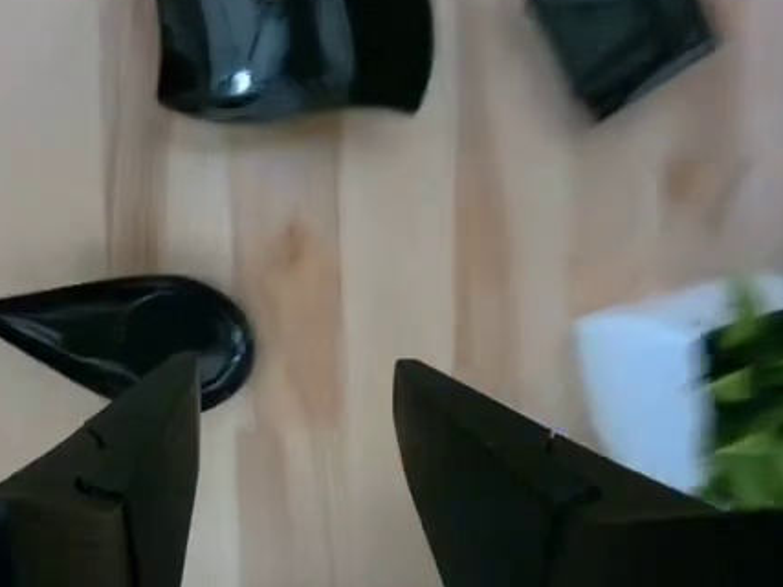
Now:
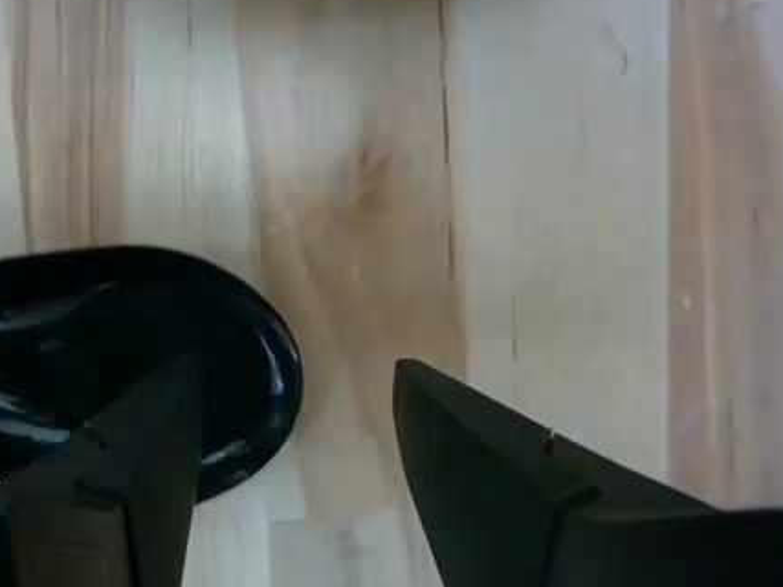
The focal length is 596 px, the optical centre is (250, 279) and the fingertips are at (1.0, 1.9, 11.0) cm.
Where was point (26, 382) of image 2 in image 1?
[115, 344]
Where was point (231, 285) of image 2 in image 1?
[220, 298]
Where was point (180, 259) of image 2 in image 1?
[192, 284]
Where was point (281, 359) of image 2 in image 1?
[242, 340]
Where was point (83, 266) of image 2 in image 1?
[144, 284]
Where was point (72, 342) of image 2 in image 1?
[131, 328]
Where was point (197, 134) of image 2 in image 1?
[204, 216]
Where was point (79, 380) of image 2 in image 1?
[141, 344]
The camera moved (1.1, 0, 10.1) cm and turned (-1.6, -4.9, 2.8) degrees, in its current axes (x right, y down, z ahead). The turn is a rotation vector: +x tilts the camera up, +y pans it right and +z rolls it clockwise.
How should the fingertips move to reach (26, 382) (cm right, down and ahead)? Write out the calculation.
Same point in image 1: (115, 344)
Lens distortion: small
With the camera's turn undone = (115, 344) rotated by (1.6, 4.9, -2.8) degrees = (171, 332)
Shift in x = 171 - 26 = 145 px
Pixels from centre = 171 - 250 = -79 px
Depth = (focal length * move right - pixels from centre * move ahead) / shift = (596 * 1.1 - (-79) * 10.1) / 145 = (655.6 - (-797.9)) / 145 = 1453.5 / 145 = 10.0 cm
Right of the camera = (x - centre x) * depth / focal length = (26 - 250) * 10.0 / 596 = -3.8 cm
Down from the camera = (y - centre y) * depth / focal length = (382 - 279) * 10.0 / 596 = 1.7 cm
Offset = (right, down, depth) - fingertips = (-3.8, 1.7, 10.0) - (1.0, 1.9, 11.0) = (-4.8, -0.2, -1.0) cm
Between the fingers? maybe
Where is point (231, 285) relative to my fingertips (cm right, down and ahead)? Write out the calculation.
Same point in image 1: (220, 298)
Lens distortion: small
With the camera's turn undone = (220, 298) rotated by (1.6, 4.9, -2.8) degrees = (272, 282)
Shift in x = 272 - 231 = 41 px
Pixels from centre = 272 - 250 = 22 px
Depth = (focal length * move right - pixels from centre * move ahead) / shift = (596 * 1.1 - 22 * 10.1) / 41 = (655.6 - 222.2) / 41 = 433.4 / 41 = 10.6 cm
Right of the camera = (x - centre x) * depth / focal length = (231 - 250) * 10.6 / 596 = -0.3 cm
Down from the camera = (y - centre y) * depth / focal length = (285 - 279) * 10.6 / 596 = 0.1 cm
Offset = (right, down, depth) - fingertips = (-0.3, 0.1, 10.6) - (1.0, 1.9, 11.0) = (-1.3, -1.8, -0.4) cm
Between the fingers? no
